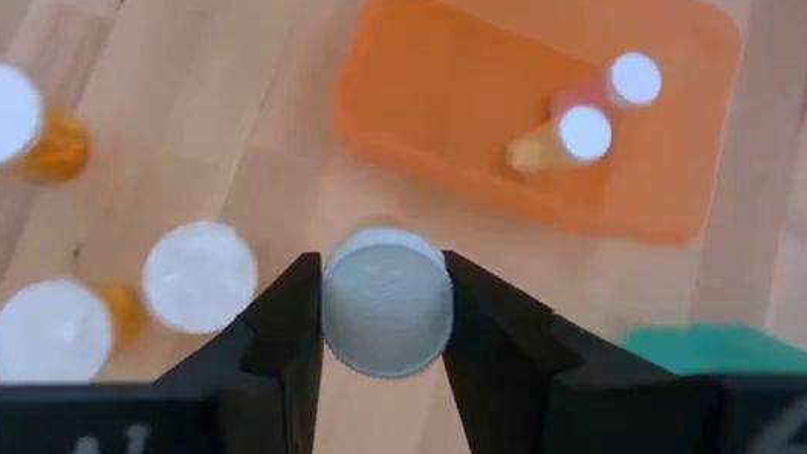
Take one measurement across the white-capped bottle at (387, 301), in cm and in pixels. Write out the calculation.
Actual span ≈ 2.7 cm
Edges: (387, 228), (387, 378)
Span in pixels = 378 - 228 = 150 px
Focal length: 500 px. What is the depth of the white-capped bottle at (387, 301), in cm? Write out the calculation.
Distance = focal length · actual span / span in pixels = 500 · 2.7 / 150 = 9.0 cm
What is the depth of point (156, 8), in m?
0.280
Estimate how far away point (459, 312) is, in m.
0.085
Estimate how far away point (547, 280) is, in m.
0.288
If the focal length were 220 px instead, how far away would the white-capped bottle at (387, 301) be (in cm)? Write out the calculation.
Distance = focal length · actual span / span in pixels = 220 · 2.7 / 150 = 4.0 cm
